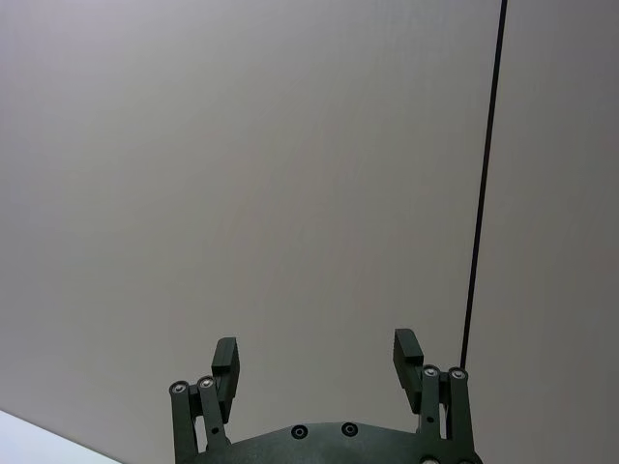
How far away from the viewer does pixel [60, 420] sit? Answer in inches. -> 20.6
What's farther from the viewpoint: pixel [22, 411] or pixel [297, 14]? -> pixel [22, 411]
How far away does pixel [366, 143] sit from the point where this was shot? Answer in inches. -> 13.8
Estimate the distance that separates pixel [366, 143] and pixel [419, 29]. Answer in inches. -> 4.2
I need to know which of pixel [404, 262] and pixel [138, 391] is farther from the camera. -> pixel [138, 391]
